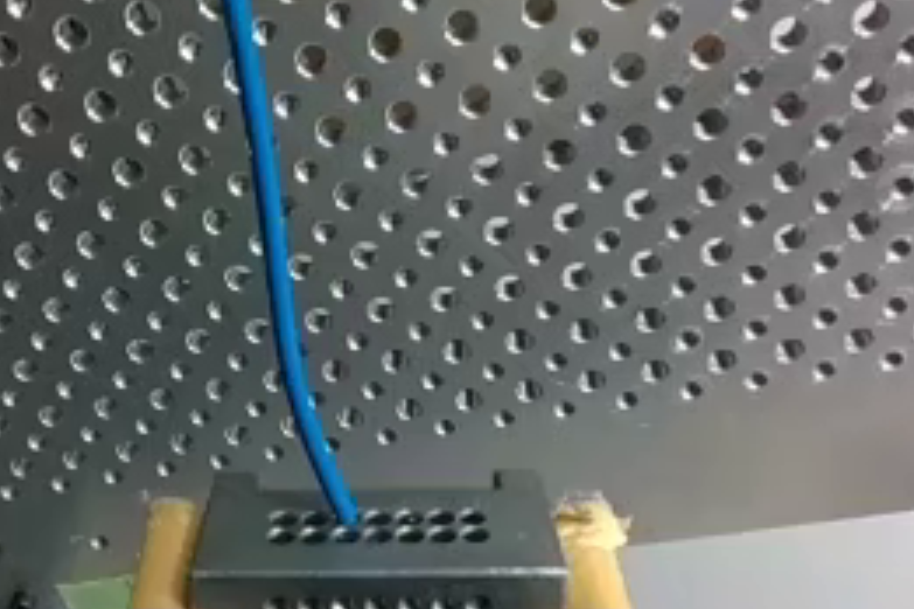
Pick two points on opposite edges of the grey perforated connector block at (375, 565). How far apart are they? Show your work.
Real size ≈ 3.4 cm
Endpoints: (194, 565), (562, 565)
Apparent size = 562 - 194 = 368 px
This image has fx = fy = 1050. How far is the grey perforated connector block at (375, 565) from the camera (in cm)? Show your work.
Depth = focal length · real size / apparent size = 1050 · 3.4 / 368 = 9.7 cm
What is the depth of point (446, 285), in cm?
31.7
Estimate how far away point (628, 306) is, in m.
0.318
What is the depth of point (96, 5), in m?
0.271
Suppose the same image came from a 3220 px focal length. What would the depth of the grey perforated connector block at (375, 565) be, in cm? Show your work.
Depth = focal length · real size / apparent size = 3220 · 3.4 / 368 = 29.8 cm
